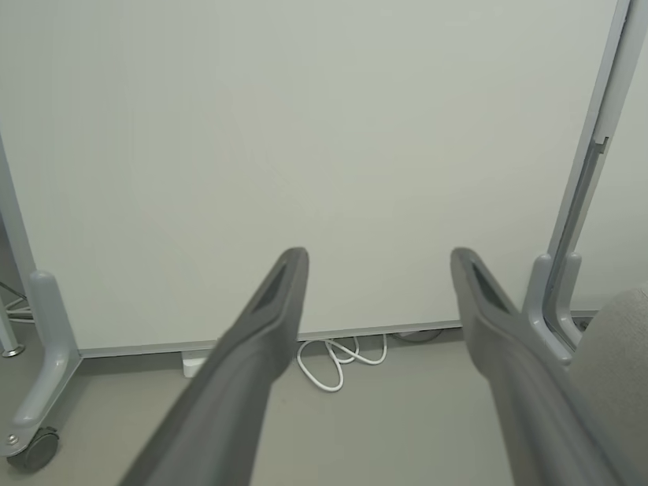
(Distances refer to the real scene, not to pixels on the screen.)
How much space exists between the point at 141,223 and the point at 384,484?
58.8cm

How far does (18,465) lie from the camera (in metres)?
0.662

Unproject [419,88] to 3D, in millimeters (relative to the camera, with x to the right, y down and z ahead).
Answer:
(160, -263, 627)

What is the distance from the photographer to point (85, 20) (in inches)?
22.34

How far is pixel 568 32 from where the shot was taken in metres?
0.594

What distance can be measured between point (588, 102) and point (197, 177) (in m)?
0.726

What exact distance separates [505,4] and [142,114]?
0.600 metres

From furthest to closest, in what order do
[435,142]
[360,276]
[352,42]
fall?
1. [360,276]
2. [435,142]
3. [352,42]

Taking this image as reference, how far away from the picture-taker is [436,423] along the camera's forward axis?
710mm

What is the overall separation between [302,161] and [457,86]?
29.6cm

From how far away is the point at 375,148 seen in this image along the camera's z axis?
26.32 inches

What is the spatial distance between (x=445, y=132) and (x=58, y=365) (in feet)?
2.650

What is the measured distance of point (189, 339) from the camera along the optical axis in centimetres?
81.7

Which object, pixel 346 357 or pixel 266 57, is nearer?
pixel 266 57

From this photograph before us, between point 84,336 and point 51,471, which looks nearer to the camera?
point 51,471

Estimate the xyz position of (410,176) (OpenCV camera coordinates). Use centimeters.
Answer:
(16.1, -12.3, 69.6)

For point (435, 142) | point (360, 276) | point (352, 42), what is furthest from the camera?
point (360, 276)

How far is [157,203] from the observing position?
0.690 m

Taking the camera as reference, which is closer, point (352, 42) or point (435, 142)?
point (352, 42)

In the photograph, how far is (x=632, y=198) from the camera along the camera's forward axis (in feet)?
2.450

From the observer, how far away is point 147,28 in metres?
0.576

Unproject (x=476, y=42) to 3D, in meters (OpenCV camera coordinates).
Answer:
(0.253, -0.337, 0.597)

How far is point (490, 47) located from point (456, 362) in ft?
2.153
